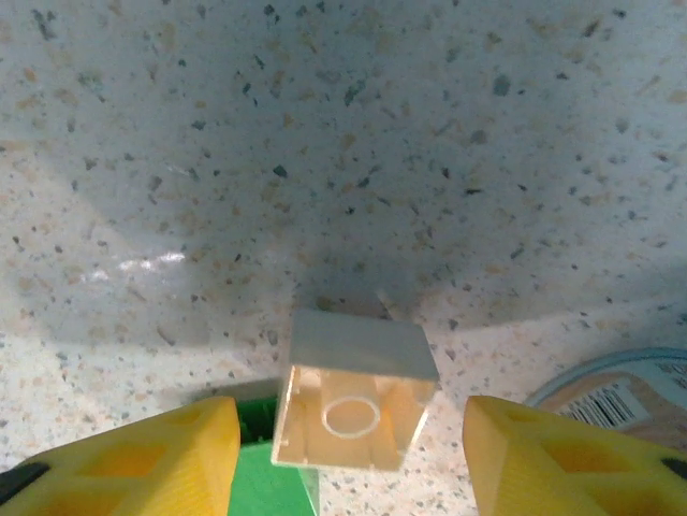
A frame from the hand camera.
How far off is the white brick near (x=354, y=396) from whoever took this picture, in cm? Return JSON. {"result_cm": 9.0}
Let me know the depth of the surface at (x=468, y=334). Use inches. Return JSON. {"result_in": 4.4}
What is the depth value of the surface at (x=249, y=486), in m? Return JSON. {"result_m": 0.111}
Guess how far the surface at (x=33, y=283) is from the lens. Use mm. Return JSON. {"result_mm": 96}
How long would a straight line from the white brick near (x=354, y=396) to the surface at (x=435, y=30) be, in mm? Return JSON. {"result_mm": 74}
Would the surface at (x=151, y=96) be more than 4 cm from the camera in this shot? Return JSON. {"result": true}
